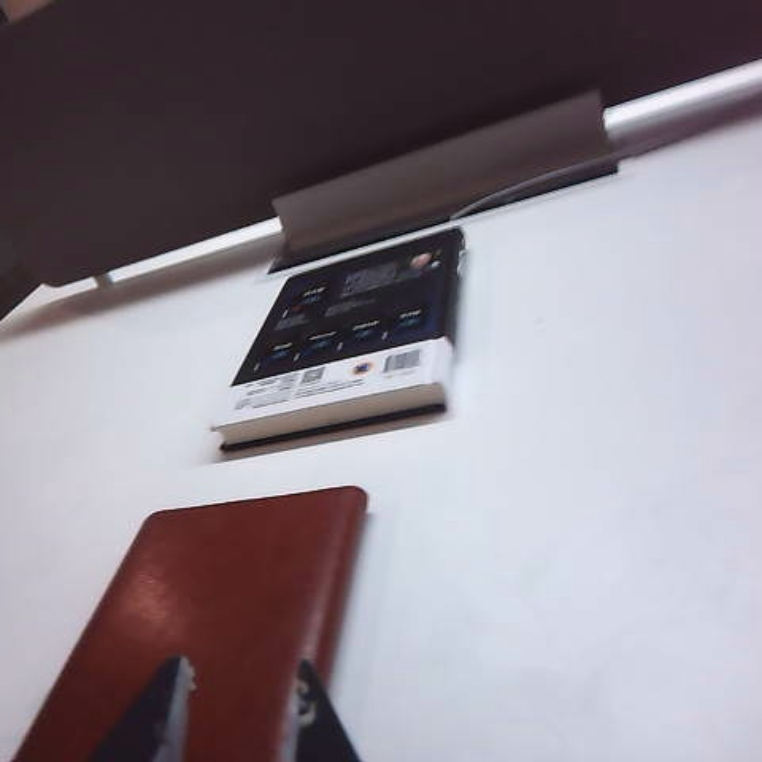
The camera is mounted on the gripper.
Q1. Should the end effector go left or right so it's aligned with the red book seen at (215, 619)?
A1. Pretty sure it's left.

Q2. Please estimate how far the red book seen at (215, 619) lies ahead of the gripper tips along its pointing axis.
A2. Estimated 0.184 meters.

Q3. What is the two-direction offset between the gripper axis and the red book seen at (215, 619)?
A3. It's 0.038 meters to the left and 0.212 meters down in the gripper's frame.

